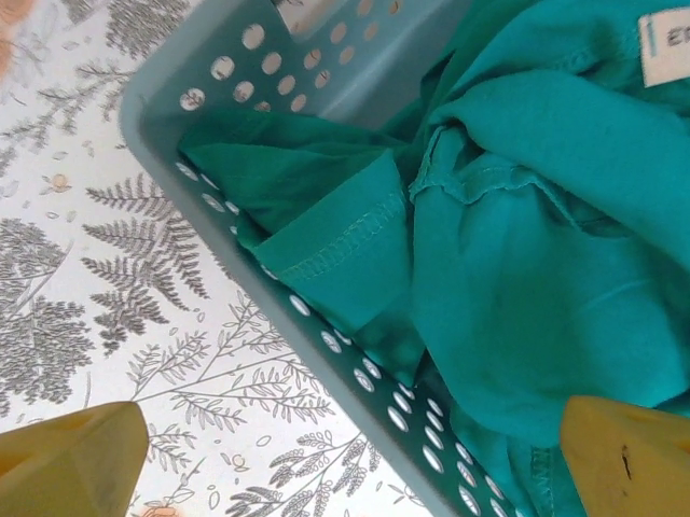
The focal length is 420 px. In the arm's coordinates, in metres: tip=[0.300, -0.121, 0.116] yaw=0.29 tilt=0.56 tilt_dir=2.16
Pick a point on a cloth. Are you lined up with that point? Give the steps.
Cloth: at (511, 241)
Going straight down, the gripper lands at: (368, 394)
Offset right in the picture ≈ 0.040 m
Offset up in the picture ≈ 0.041 m
Picture right, in the arm's axes = (cos(yaw), sin(yaw)) = (cos(0.29), sin(0.29)) = (0.958, 0.286)
Picture up, in the arm's axes = (-sin(yaw), cos(yaw)) = (-0.286, 0.958)
Move = offset right * picture right + offset up * picture up = 0.040 * (0.958, 0.286) + 0.041 * (-0.286, 0.958) = (0.027, 0.051) m
Target = tip + move = (0.300, -0.121) + (0.027, 0.051) = (0.327, -0.070) m
Length of the move = sqrt(0.027^2 + 0.051^2) = 0.058 m
Lined up (within 0.02 m)? 0.058 >= 0.02, so no
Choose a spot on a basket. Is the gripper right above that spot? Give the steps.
Basket: at (350, 69)
Going straight down, the gripper lands at: (368, 394)
Offset right in the picture ≈ -0.013 m
Offset up in the picture ≈ 0.130 m
Picture right, in the arm's axes = (cos(yaw), sin(yaw)) = (cos(0.29), sin(0.29)) = (0.958, 0.286)
Picture up, in the arm's axes = (-sin(yaw), cos(yaw)) = (-0.286, 0.958)
Move = offset right * picture right + offset up * picture up = -0.013 * (0.958, 0.286) + 0.130 * (-0.286, 0.958) = (-0.050, 0.121) m
Target = tip + move = (0.300, -0.121) + (-0.050, 0.121) = (0.250, 0.000) m
Length of the move = sqrt((-0.050)^2 + 0.121^2) = 0.131 m
Lined up (within 0.02 m)? 0.131 >= 0.02, so no
